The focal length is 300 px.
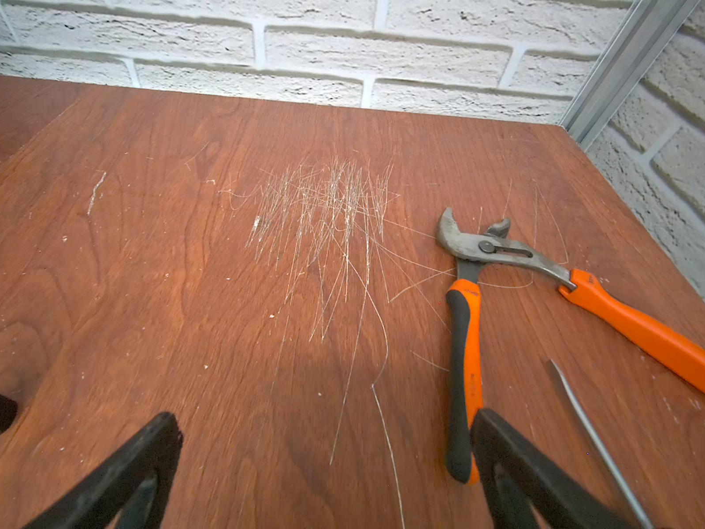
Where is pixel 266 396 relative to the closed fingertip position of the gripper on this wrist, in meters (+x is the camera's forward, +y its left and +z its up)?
(0.062, 0.039, -0.017)

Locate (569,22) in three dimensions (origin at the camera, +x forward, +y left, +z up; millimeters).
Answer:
(345, -237, 249)

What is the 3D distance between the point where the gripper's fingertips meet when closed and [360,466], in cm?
6.7

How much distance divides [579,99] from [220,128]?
44.3 cm

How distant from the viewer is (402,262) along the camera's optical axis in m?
0.219

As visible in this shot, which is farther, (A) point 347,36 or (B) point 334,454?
(A) point 347,36

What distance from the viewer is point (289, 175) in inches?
10.30

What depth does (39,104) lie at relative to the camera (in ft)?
0.929

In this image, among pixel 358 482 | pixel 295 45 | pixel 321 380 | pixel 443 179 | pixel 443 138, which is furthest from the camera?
pixel 295 45

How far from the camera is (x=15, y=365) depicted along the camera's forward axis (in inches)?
5.81

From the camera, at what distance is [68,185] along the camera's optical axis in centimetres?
22.4

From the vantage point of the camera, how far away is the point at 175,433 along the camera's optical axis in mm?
92

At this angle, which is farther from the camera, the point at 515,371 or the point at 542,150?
the point at 542,150

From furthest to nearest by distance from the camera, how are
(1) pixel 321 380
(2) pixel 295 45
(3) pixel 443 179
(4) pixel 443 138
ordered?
(2) pixel 295 45 > (4) pixel 443 138 > (3) pixel 443 179 > (1) pixel 321 380

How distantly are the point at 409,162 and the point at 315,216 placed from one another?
117 mm

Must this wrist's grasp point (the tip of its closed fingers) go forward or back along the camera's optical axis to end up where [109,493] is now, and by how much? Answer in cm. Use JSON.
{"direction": "back", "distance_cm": 3.2}

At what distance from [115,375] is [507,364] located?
225 millimetres

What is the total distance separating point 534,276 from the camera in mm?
229

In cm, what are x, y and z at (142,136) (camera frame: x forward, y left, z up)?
(27.0, 20.5, 11.6)

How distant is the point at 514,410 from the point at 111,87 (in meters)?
0.472

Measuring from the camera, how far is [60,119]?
0.273m

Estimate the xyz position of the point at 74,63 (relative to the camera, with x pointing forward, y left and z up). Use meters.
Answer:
(0.346, 0.355, 0.239)

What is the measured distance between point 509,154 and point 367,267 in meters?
0.216

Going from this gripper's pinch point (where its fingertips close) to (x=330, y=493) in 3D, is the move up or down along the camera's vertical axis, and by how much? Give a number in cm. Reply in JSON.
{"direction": "down", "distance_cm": 5.0}

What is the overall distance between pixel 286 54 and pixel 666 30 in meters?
0.401

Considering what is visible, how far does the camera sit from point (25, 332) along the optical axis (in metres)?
0.158

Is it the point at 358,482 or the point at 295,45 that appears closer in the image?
the point at 358,482
